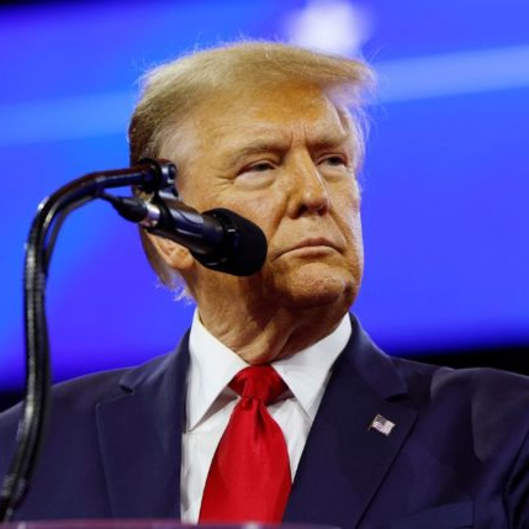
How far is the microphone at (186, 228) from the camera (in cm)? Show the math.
Opposite edges: (106, 194), (260, 271)
Real span across the view ≈ 13.9 cm
Span in the image = √((260 − 106)² + (271 − 194)²) = 172 px
Focal length ≈ 5310 px
Depth = focal length × real span / span in the image = 5310 × 13.9 / 172 = 429.1 cm
